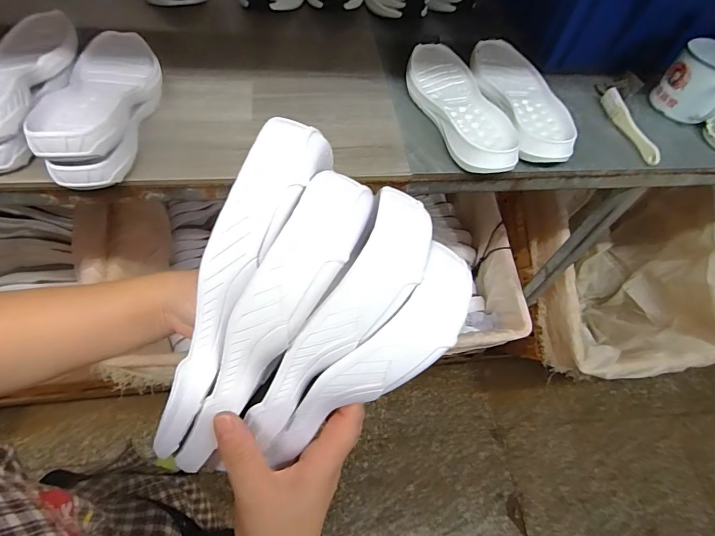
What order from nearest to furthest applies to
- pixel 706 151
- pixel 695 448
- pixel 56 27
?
pixel 56 27, pixel 706 151, pixel 695 448

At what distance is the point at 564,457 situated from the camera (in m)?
1.286

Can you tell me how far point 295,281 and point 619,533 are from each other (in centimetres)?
146.7

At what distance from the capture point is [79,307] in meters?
0.328

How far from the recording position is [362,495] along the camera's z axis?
46.54 inches

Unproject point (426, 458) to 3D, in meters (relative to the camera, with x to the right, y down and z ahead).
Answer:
(0.209, 0.576, 1.250)

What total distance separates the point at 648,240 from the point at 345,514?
116.8cm

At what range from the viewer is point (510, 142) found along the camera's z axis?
1.881 feet

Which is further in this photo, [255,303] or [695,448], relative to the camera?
[695,448]

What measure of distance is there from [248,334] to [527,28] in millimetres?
786

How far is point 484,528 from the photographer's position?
117.0 cm

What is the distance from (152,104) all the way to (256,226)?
0.453 m

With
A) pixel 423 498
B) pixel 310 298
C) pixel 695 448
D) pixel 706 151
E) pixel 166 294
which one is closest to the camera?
pixel 310 298

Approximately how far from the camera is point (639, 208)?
1.245m

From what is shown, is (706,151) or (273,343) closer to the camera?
(273,343)

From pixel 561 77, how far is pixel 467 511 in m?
1.132

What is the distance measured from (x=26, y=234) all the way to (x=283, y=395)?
1.154m

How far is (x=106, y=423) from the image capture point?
123.3 centimetres

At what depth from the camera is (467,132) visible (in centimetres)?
58.8

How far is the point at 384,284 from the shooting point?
0.212 metres

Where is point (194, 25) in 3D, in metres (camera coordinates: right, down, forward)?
(-0.280, -0.417, 0.713)

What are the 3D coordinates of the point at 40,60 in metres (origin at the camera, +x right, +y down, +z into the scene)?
(-0.413, -0.271, 0.540)

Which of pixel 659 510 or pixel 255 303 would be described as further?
pixel 659 510
